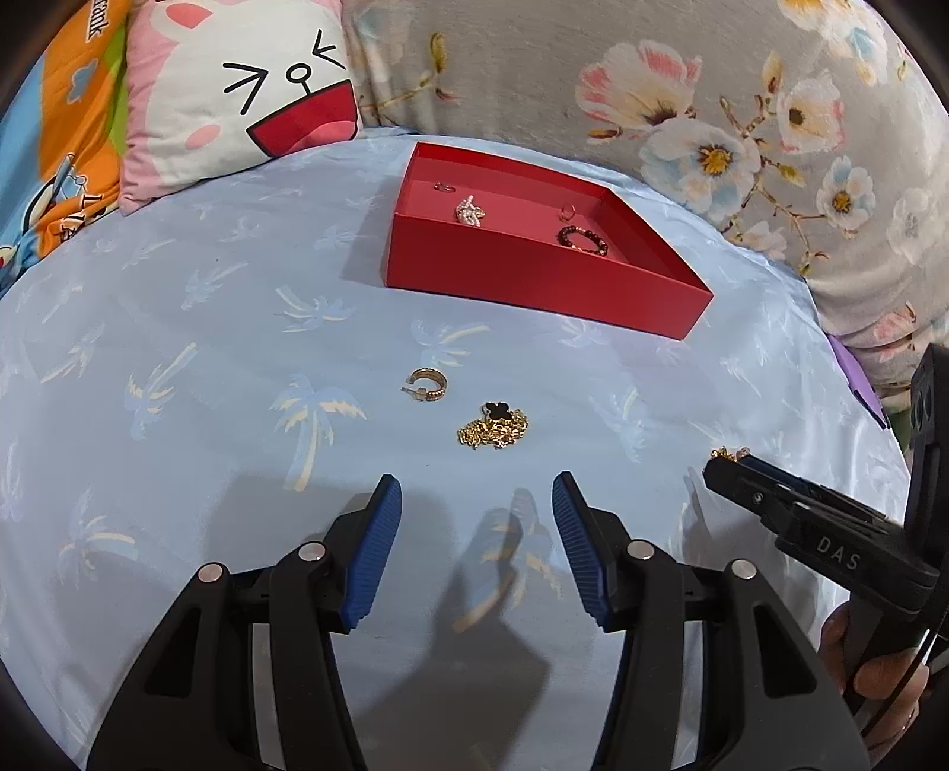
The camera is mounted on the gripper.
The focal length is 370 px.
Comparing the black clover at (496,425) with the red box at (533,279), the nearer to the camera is the black clover.
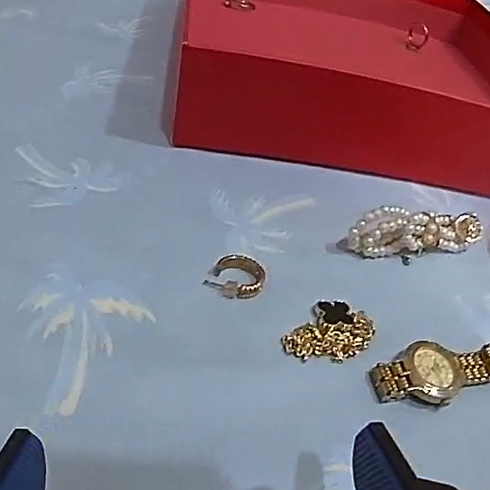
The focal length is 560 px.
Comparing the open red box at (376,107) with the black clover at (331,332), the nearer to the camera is the black clover.
